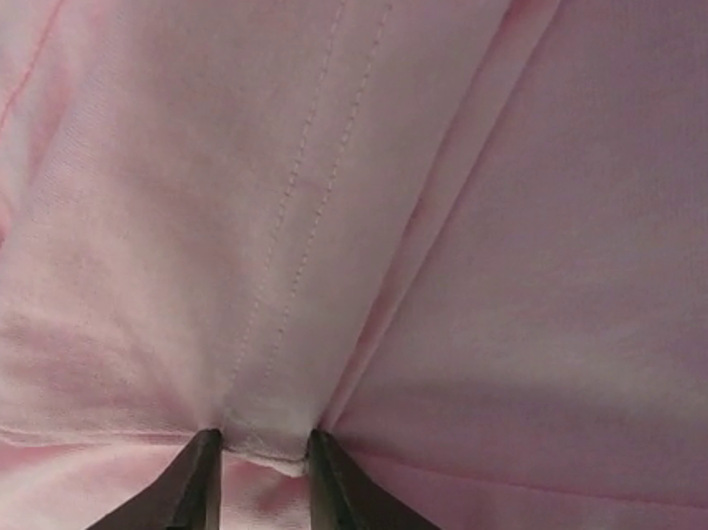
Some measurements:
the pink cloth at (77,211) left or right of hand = left
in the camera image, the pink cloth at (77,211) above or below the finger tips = above
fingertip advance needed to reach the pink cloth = 2.8cm
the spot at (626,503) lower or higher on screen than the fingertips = lower
